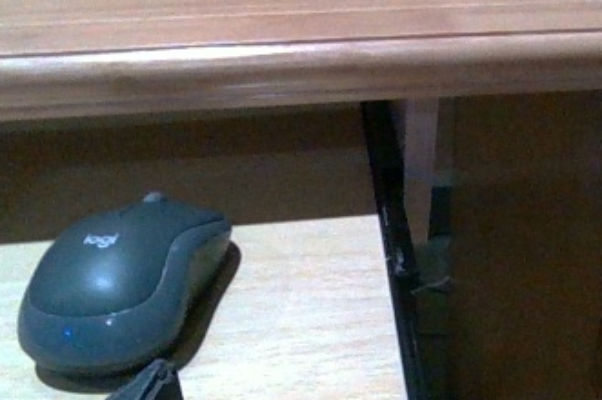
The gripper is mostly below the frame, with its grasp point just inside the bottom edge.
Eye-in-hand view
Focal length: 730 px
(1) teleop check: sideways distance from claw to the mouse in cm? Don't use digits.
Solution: left: ten centimetres
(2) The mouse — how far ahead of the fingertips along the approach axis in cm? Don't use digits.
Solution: eleven centimetres
